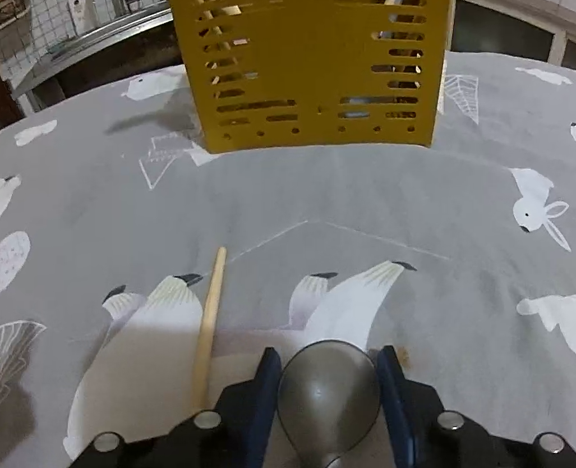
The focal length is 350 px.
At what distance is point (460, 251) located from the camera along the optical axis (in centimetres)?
15.0

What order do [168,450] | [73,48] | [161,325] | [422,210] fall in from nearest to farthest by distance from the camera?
[168,450] < [161,325] < [422,210] < [73,48]

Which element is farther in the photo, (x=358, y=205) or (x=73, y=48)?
(x=73, y=48)

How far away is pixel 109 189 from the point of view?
0.219m

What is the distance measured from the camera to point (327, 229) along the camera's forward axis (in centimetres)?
17.0

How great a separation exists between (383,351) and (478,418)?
4.7 centimetres

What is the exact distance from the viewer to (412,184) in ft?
0.604

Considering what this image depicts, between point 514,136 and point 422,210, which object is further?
point 514,136

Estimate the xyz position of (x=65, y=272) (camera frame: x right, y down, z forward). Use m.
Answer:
(-0.134, 0.019, 0.175)

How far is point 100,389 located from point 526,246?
21.8 centimetres

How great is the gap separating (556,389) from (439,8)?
19.6 cm

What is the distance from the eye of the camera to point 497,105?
23.8 cm

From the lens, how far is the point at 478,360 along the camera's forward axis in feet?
0.376

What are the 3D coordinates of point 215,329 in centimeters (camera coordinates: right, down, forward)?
(-3.1, 4.0, 14.1)

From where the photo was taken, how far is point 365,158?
20.4 cm

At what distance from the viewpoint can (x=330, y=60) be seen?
17.9 centimetres

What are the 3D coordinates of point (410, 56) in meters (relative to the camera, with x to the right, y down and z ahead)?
(0.067, -0.104, 0.172)

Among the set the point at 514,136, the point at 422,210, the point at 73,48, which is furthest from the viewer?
the point at 73,48

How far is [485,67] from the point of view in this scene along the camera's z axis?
0.941 ft

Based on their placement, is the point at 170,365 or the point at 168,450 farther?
the point at 170,365

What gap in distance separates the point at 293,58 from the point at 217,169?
0.082m

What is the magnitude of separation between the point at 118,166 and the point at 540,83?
0.407m

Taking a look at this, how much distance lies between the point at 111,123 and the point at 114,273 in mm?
188
